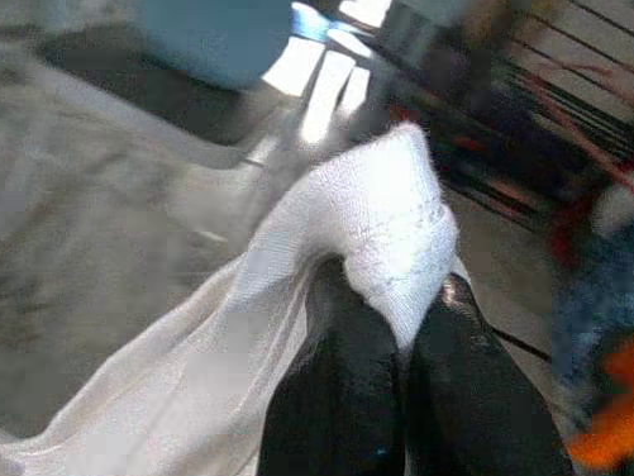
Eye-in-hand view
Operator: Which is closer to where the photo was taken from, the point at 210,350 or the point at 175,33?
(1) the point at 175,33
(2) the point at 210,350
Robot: (2)
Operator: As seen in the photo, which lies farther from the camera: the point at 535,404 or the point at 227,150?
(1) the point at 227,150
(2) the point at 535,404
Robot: (1)
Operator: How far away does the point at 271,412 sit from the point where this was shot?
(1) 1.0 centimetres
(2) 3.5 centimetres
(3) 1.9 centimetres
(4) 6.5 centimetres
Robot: (4)
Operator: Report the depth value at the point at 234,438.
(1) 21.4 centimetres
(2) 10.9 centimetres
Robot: (2)
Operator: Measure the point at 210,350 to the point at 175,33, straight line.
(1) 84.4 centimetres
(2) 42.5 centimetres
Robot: (1)
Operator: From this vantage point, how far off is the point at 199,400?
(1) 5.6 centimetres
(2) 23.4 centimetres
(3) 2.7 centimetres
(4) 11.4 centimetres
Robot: (4)
